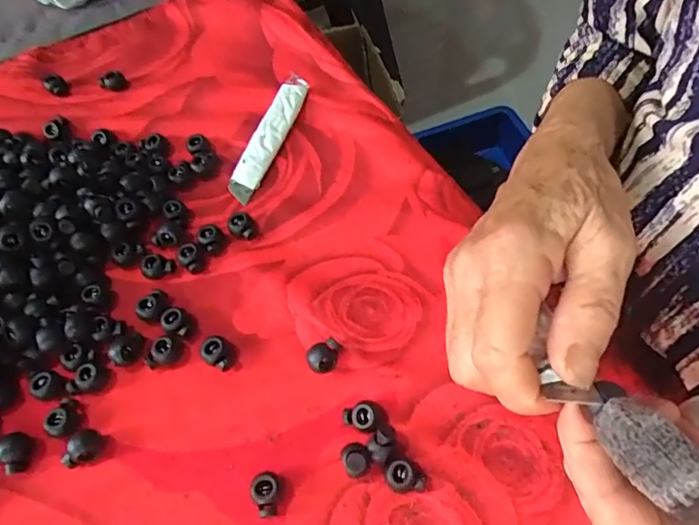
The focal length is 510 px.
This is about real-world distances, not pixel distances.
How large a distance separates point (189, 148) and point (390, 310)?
18.3cm

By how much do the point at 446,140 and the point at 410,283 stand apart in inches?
18.32

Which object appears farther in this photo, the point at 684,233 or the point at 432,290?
the point at 432,290

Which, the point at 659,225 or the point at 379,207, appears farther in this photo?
the point at 379,207

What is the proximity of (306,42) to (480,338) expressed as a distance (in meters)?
0.298

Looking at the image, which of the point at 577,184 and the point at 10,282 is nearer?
the point at 577,184

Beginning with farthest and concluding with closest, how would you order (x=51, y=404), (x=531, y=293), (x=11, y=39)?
1. (x=11, y=39)
2. (x=51, y=404)
3. (x=531, y=293)

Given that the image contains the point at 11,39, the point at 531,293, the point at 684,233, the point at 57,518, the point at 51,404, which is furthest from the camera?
the point at 11,39

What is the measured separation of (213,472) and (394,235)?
0.523ft

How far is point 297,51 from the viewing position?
0.402 metres

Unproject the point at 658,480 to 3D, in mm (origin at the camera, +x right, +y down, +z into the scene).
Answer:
(100, 70, 165)

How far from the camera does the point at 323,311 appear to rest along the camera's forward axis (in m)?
0.279

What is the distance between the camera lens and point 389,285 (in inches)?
11.35

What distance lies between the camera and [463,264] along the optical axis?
0.213 metres

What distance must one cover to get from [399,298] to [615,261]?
119 mm

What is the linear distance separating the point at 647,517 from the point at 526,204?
117 mm

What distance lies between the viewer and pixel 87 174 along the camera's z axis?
32.8cm

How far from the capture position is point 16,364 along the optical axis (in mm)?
273

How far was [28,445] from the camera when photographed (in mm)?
253

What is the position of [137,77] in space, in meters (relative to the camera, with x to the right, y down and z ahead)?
(-0.168, -0.147, 0.410)

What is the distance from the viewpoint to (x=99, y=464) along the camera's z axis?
0.253 m

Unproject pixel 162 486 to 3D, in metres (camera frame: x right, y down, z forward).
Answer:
(-0.090, 0.108, 0.248)

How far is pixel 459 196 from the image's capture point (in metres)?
0.315
